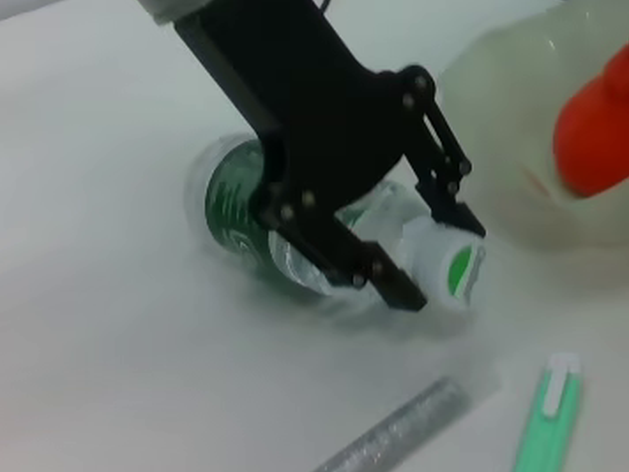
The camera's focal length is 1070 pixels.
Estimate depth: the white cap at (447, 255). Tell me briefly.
Somewhere near 43.6 centimeters.

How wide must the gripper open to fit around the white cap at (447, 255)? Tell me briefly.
About 3.3 centimeters across.

